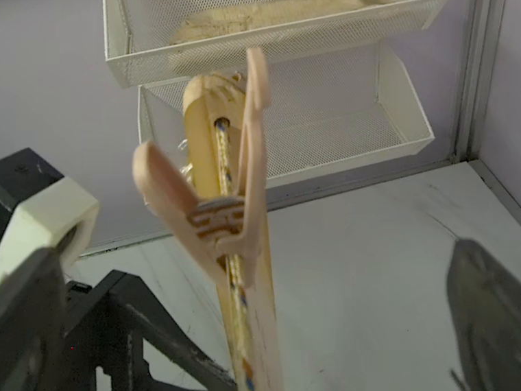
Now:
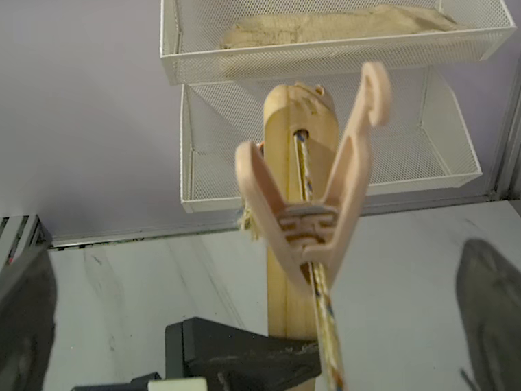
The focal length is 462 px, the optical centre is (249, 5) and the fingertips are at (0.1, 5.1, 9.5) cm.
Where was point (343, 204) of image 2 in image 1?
[246, 192]
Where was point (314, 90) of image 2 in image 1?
[231, 76]
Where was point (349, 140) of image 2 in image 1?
[246, 128]
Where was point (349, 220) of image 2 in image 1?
[253, 208]
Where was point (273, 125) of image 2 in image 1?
[191, 117]
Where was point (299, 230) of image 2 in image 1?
[213, 224]
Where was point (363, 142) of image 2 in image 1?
[257, 127]
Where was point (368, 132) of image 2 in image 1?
[259, 117]
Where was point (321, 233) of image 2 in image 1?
[234, 224]
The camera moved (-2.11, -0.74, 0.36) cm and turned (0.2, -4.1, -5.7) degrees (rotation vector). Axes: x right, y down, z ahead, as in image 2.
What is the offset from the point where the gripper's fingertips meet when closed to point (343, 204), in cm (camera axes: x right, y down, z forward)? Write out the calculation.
In image 1: (246, 192)
Lens distortion: small
With the camera's turn undone = (246, 192) rotated by (-0.2, 4.1, 5.7) degrees = (260, 194)
Parallax in x = 260 − 343 = -83 px
Pixels from centre = 260 − 249 = 11 px
Depth = (focal length × move right − pixels from centre × move ahead) ÷ parallax = (462 × (-2.11) − 11 × 0.36) ÷ (-83) = (-974.82 − 3.96) ÷ (-83) = -978.78 ÷ (-83) = 11.8 cm
Right of the camera ≈ 2.4 cm
Down from the camera ≈ 4.7 cm
Offset = (right, down, depth) − fingertips = (2.4, 4.7, 11.8) − (0.1, 5.1, 9.5) = (2.3, -0.4, 2.3) cm
Between the fingers? no
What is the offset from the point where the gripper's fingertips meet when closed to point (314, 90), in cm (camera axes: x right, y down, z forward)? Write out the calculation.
In image 1: (231, 76)
Lens distortion: small
With the camera's turn undone = (231, 76) rotated by (-0.2, 4.1, 5.7) degrees = (257, 77)
Parallax in x = 257 − 314 = -57 px
Pixels from centre = 257 − 249 = 8 px
Depth = (focal length × move right − pixels from centre × move ahead) ÷ parallax = (462 × (-2.11) − 8 × 0.36) ÷ (-57) = (-974.82 − 2.88) ÷ (-57) = -977.7 ÷ (-57) = 17.2 cm
Right of the camera ≈ 2.5 cm
Down from the camera ≈ 2.9 cm
Offset = (right, down, depth) − fingertips = (2.5, 2.9, 17.2) − (0.1, 5.1, 9.5) = (2.4, -2.2, 7.7) cm
Between the fingers? no
